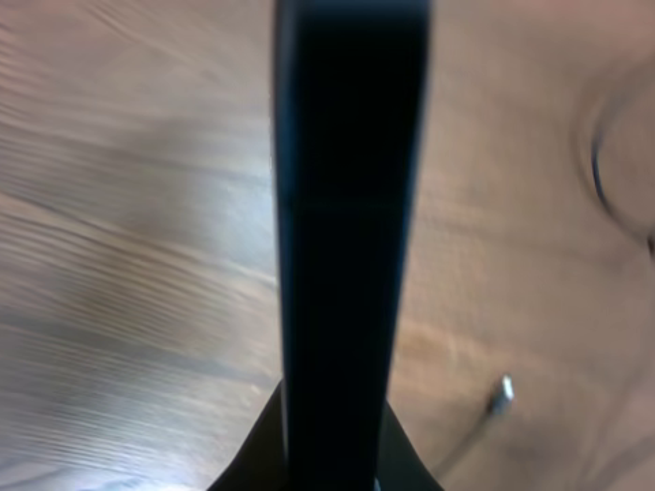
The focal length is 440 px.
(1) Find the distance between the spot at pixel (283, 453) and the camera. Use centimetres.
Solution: The camera is 6.4 centimetres from the spot at pixel (283, 453).
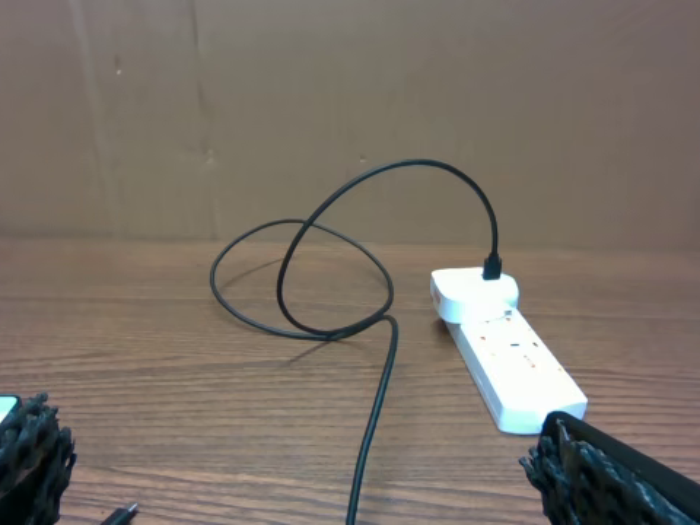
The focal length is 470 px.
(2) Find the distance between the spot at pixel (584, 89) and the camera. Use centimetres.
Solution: The camera is 55.7 centimetres from the spot at pixel (584, 89).
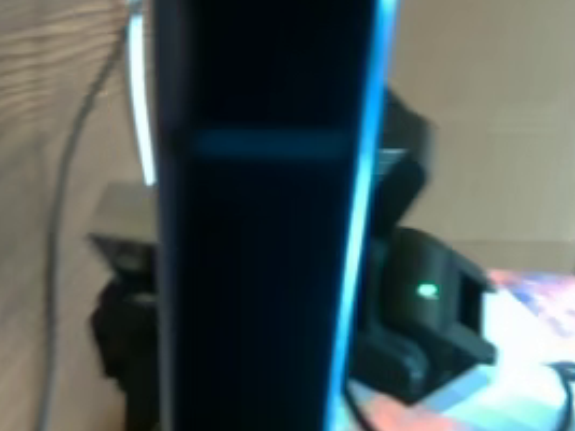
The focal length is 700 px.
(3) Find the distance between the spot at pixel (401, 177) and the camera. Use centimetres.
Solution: The camera is 31.6 centimetres from the spot at pixel (401, 177).
